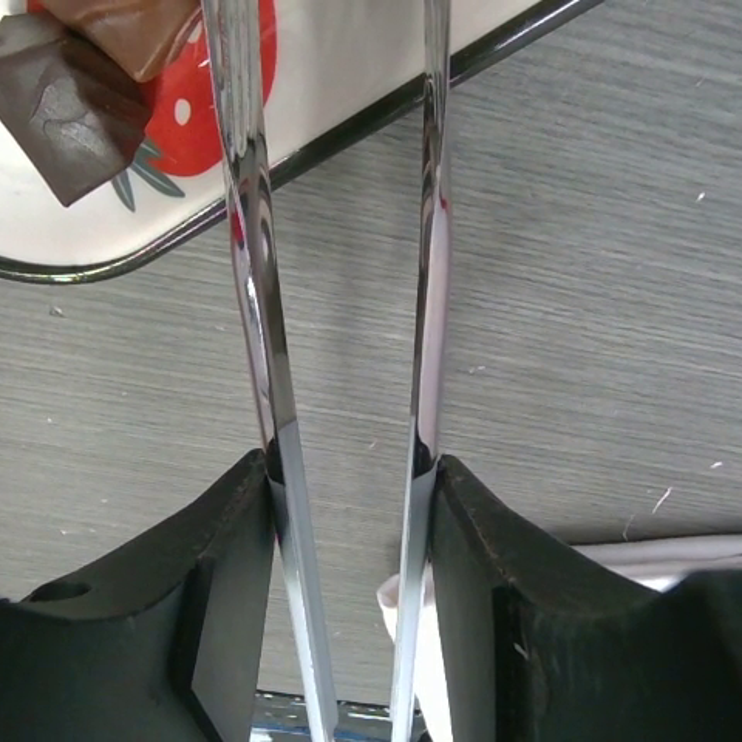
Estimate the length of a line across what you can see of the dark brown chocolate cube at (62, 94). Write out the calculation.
Physical span: about 2.1 cm
Endpoints: (10, 133), (111, 59)
Span in pixels = sqrt((111 - 10)^2 + (133 - 59)^2) = 125 px
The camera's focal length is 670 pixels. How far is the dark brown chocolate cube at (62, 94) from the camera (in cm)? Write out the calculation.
Depth = focal length * physical span / span in pixels = 670 * 2.1 / 125 = 11.3 cm
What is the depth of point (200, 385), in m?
0.20
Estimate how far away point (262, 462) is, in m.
0.13
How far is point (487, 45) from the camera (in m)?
0.11
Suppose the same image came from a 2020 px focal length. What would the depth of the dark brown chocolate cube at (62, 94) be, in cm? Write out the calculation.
Depth = focal length * physical span / span in pixels = 2020 * 2.1 / 125 = 33.9 cm
